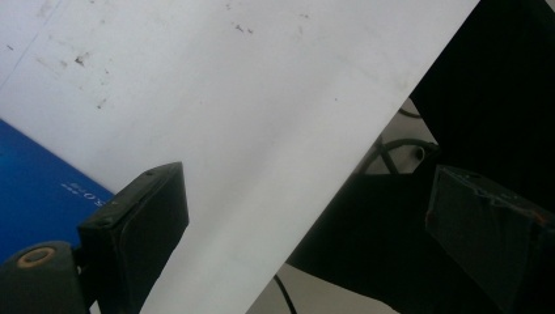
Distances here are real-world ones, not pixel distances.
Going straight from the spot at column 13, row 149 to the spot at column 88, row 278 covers 0.231 m.
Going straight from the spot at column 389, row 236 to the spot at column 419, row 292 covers 0.074 m.
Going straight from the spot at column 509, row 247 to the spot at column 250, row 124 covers 0.217 m.
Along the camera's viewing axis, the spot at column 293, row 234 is 0.272 m out.
